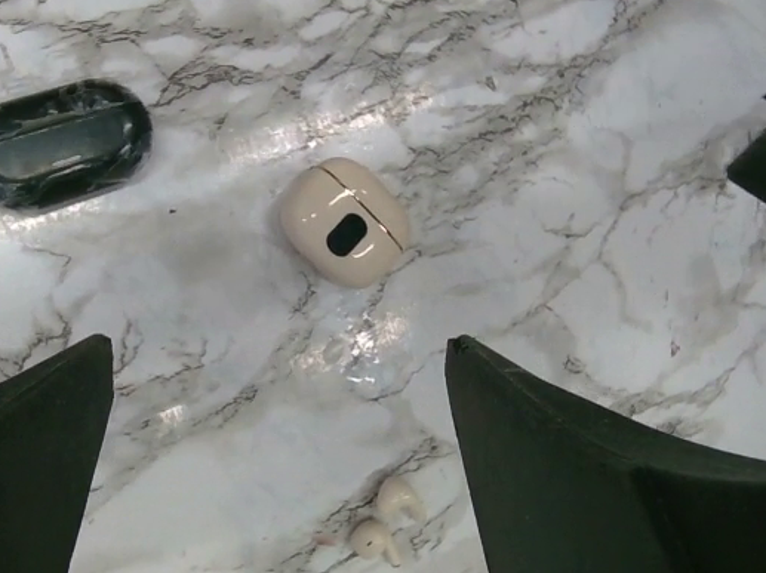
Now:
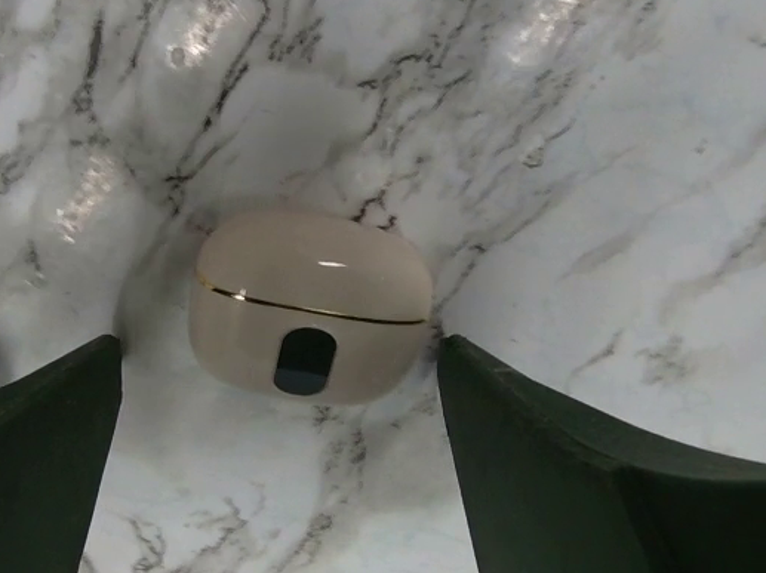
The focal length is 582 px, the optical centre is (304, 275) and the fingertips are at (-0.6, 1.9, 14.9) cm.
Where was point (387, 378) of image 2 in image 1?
[371, 272]
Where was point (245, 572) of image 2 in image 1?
[170, 414]
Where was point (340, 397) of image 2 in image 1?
[348, 271]
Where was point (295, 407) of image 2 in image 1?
[289, 291]
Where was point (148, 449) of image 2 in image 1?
[184, 274]
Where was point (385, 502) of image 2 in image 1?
[297, 399]
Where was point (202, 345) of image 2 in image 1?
[300, 202]
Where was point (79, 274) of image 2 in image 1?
[236, 144]
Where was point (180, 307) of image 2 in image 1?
[272, 195]
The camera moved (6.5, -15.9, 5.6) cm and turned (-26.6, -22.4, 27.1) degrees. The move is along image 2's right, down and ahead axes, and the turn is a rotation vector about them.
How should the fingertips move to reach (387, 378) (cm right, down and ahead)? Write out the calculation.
Same point in image 1: (371, 272)
Lens distortion: small
With the camera's turn undone = (371, 272) rotated by (26.6, 22.4, -27.1) degrees = (562, -141)
Shift in y = -141 - 378 = -519 px
Pixels from centre = -141 - 275 = -416 px
Depth = (focal length * move down - pixels from centre * move ahead) / shift = (582 * (-15.9) - (-416) * 5.6) / (-519) = (-9253.8 - (-2329.6)) / (-519) = -6924.2 / (-519) = 13.3 cm
Right of the camera = (x - centre x) * depth / focal length = (387 - 304) * 13.3 / 582 = 1.9 cm
Down from the camera = (y - centre y) * depth / focal length = (378 - 275) * 13.3 / 582 = 2.4 cm
From the fingertips = (right, down, depth) - fingertips = (1.9, 2.4, 13.3) - (-0.6, 1.9, 14.9) = (2.5, 0.5, -1.6) cm
Between the fingers? maybe
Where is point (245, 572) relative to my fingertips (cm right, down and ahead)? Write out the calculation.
Same point in image 1: (170, 414)
Lens distortion: small
With the camera's turn undone = (170, 414) rotated by (26.6, 22.4, -27.1) degrees = (409, 136)
Shift in y = 136 - 572 = -436 px
Pixels from centre = 136 - 275 = -139 px
Depth = (focal length * move down - pixels from centre * move ahead) / shift = (582 * (-15.9) - (-139) * 5.6) / (-436) = (-9253.8 - (-778.4)) / (-436) = -8475.4 / (-436) = 19.4 cm
Right of the camera = (x - centre x) * depth / focal length = (245 - 304) * 19.4 / 582 = -2.0 cm
Down from the camera = (y - centre y) * depth / focal length = (572 - 275) * 19.4 / 582 = 9.9 cm
From the fingertips = (right, down, depth) - fingertips = (-2.0, 9.9, 19.4) - (-0.6, 1.9, 14.9) = (-1.4, 8.0, 4.5) cm
Between the fingers? no
